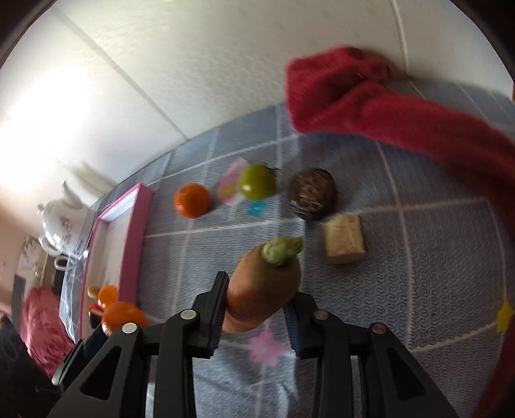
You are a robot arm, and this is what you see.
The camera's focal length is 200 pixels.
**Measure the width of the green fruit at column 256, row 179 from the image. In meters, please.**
It measures about 0.032 m.

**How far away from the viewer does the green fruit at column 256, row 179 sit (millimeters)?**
It's roughly 165 mm from the lens.

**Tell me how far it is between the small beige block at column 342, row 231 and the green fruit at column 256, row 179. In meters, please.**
Around 0.086 m, point to point.

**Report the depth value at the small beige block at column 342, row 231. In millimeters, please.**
I'd say 111 mm.

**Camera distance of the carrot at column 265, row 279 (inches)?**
Roughly 3.1 in.

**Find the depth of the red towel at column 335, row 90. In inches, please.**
The depth is 5.5 in.

